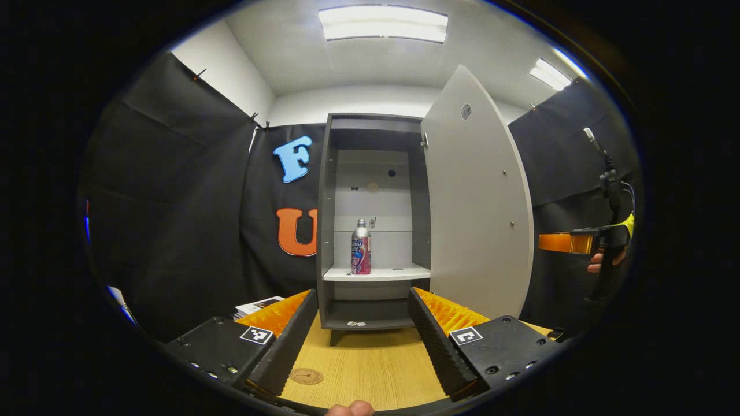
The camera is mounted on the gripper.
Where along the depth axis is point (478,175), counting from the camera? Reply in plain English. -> The range from the camera to point (478,175) is 335 mm.
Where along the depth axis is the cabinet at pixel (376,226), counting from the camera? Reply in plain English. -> The range from the camera to the cabinet at pixel (376,226) is 794 mm.
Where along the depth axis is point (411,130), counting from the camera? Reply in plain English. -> The range from the camera to point (411,130) is 628 mm.
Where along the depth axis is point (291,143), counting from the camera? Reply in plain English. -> The range from the camera to point (291,143) is 1088 mm.
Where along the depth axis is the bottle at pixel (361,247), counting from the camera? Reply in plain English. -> The range from the camera to the bottle at pixel (361,247) is 537 mm.
